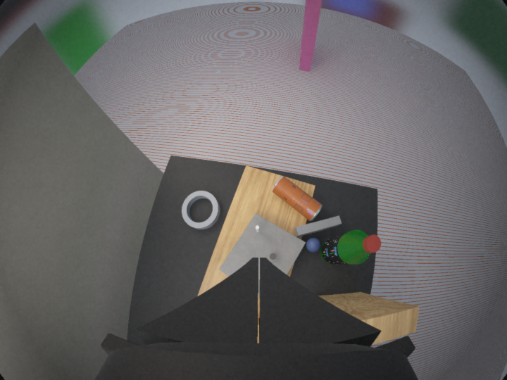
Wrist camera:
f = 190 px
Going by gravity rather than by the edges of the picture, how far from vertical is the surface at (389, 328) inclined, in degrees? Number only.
90
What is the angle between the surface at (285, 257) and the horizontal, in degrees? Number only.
0
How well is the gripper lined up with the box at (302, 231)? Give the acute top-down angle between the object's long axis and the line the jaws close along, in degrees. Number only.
12
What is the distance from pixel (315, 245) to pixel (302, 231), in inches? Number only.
2
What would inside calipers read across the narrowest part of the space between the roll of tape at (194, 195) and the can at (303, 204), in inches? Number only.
6
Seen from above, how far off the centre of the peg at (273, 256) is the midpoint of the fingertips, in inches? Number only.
1
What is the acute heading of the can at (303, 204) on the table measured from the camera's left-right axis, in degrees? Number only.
41
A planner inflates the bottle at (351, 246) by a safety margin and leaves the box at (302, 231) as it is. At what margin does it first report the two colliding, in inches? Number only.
1
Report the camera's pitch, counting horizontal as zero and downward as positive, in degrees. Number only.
70
